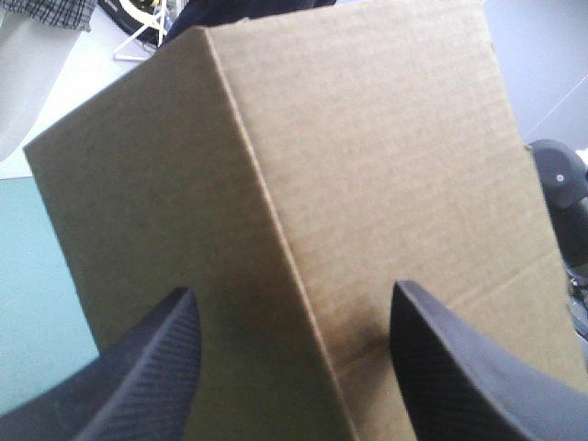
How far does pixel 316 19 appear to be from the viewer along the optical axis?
12.7cm

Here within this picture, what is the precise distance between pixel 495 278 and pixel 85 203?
0.137 meters

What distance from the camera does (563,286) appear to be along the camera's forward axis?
0.174 meters

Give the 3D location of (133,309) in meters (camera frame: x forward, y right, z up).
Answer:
(0.147, -0.050, -0.036)

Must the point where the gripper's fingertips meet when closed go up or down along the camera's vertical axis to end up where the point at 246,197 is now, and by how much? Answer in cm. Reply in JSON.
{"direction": "up", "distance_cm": 3.2}

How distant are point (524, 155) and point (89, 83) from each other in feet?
8.503

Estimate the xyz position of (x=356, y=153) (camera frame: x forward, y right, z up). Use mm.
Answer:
(128, 19, 12)

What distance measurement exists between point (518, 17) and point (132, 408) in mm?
3473

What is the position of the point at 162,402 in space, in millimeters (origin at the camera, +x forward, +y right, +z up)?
(91, -25, -41)

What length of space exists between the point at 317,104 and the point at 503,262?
0.087m

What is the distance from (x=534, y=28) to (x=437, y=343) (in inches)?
136.23

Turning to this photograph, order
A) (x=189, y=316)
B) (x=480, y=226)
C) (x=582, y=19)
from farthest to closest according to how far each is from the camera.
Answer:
(x=582, y=19)
(x=480, y=226)
(x=189, y=316)

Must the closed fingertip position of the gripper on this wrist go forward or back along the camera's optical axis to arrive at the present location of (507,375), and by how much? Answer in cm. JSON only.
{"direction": "back", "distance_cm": 4.6}

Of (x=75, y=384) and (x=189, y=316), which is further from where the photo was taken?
(x=189, y=316)

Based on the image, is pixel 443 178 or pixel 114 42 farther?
pixel 114 42

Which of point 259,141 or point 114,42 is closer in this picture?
point 259,141

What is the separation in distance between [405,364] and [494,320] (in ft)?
0.191

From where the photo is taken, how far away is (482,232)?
0.153 metres

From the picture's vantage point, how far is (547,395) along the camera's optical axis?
0.068 metres

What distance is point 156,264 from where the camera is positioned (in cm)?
13.7

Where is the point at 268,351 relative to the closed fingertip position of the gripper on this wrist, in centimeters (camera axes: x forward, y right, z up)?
(0.0, -0.7, -0.9)

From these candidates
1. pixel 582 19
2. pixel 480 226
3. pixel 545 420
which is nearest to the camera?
pixel 545 420

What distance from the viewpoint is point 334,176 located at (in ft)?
0.404

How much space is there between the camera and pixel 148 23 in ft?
9.907

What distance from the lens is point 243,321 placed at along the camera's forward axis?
0.403 feet

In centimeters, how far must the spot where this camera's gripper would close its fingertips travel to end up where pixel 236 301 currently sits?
1.7

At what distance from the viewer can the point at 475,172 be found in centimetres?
15.5
